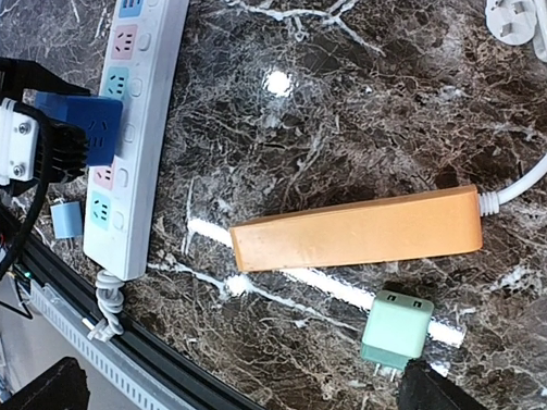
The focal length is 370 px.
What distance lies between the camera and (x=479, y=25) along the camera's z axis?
196 millimetres

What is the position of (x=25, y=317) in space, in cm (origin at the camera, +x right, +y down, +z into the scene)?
(-42.7, 20.0, 52.8)

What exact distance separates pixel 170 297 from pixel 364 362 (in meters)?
0.196

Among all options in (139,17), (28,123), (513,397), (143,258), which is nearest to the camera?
(28,123)

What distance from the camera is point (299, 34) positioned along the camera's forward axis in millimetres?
256

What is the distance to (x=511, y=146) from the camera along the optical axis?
0.198 m

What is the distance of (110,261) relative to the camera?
0.345 meters

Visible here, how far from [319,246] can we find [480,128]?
12.6 centimetres

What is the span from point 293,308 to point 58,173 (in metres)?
0.197

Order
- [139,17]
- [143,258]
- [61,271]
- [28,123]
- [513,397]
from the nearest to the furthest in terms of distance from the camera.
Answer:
[28,123], [513,397], [139,17], [143,258], [61,271]

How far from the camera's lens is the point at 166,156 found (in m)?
0.332

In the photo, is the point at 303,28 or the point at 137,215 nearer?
the point at 303,28

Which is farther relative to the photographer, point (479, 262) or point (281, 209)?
point (281, 209)

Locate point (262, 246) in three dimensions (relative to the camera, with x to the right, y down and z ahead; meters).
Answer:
(-0.007, 0.026, 0.234)

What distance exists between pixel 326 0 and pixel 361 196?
144mm

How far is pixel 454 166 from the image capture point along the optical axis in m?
0.218

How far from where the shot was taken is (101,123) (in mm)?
284

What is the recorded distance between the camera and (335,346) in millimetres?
271

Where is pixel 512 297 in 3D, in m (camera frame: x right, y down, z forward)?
(0.157, 0.060, 0.205)

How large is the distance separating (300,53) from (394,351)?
8.52 inches

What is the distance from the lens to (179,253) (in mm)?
338

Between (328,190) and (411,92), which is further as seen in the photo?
(328,190)

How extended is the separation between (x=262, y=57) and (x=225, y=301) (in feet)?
0.680
